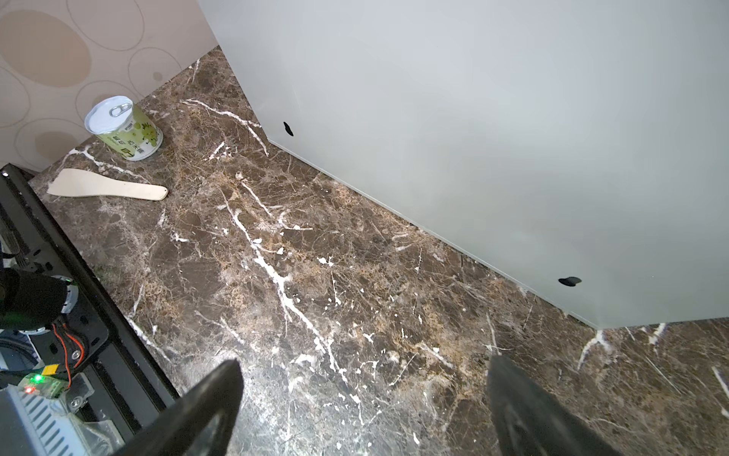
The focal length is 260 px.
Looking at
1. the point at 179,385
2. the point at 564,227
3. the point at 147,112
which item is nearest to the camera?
the point at 564,227

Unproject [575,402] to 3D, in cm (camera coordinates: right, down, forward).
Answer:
(22.8, 17.9, 27.5)

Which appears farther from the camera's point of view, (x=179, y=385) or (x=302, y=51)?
(x=179, y=385)

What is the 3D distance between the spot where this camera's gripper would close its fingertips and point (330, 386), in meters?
0.237

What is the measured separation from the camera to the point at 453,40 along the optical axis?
152mm

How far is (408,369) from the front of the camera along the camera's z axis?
296 millimetres

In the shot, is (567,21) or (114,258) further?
(114,258)

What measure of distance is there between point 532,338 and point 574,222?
0.541ft

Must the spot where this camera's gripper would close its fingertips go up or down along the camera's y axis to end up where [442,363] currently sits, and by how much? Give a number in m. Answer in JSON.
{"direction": "down", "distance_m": 0.100}

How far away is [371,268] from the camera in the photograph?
0.345 metres

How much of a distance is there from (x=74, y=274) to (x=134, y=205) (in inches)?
4.52

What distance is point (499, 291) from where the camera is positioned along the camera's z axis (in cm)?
32.6

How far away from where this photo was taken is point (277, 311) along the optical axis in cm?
32.9

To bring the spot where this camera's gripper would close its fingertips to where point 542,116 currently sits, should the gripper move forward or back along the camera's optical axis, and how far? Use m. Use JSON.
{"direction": "forward", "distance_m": 0.061}

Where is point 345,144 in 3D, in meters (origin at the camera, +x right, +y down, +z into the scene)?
(-0.023, -0.091, 0.308)

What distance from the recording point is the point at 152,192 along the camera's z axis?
409mm

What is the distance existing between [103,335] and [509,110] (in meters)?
0.489

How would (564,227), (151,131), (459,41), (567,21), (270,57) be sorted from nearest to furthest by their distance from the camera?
(567,21) < (459,41) < (564,227) < (270,57) < (151,131)

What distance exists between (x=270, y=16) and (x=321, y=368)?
0.338 meters

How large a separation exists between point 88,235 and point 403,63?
510 millimetres

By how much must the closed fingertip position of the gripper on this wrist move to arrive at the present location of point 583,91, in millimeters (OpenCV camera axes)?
(117, -117, 41)

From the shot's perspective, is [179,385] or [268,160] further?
[268,160]

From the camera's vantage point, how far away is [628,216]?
6.83 inches

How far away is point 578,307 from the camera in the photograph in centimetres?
28.9

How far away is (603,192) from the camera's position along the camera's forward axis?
170 mm

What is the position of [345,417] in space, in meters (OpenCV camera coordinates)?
(-0.021, 0.197, 0.281)

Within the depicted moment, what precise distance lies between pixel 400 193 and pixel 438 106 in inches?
5.42
